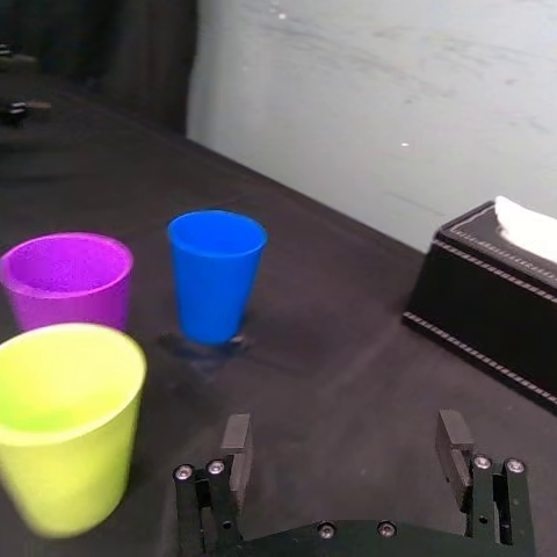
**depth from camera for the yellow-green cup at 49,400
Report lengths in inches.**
8.4

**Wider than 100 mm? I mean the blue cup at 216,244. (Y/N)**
N

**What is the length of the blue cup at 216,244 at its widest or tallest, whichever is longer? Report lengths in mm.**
95

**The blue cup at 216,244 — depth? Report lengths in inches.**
13.8

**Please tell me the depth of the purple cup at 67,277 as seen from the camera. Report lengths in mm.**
282

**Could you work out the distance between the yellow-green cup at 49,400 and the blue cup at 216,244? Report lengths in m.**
0.171

